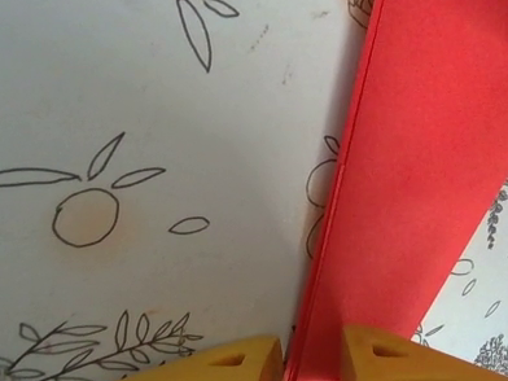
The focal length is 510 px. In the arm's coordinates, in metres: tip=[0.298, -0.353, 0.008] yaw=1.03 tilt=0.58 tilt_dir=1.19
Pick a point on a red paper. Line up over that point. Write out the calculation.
Red paper: at (456, 112)
Spot straight below the gripper: (304, 351)
Error right in the image ≈ 0.030 m
Error up in the image ≈ 0.041 m
Image right, in the arm's axes = (cos(yaw), sin(yaw)) = (cos(1.03), sin(1.03)) = (0.515, 0.857)
Image up, in the arm's axes = (-sin(yaw), cos(yaw)) = (-0.857, 0.515)
Move = error right × image right + error up × image up = 0.030 × (0.515, 0.857) + 0.041 × (-0.857, 0.515) = (-0.020, 0.047) m
Goal = tip + move = (0.298, -0.353) + (-0.020, 0.047) = (0.278, -0.306) m
Distance to move = √((-0.020)² + 0.047²) = 0.051 m
Already lined up (within 0.02 m)? 0.051 ≥ 0.02, so no
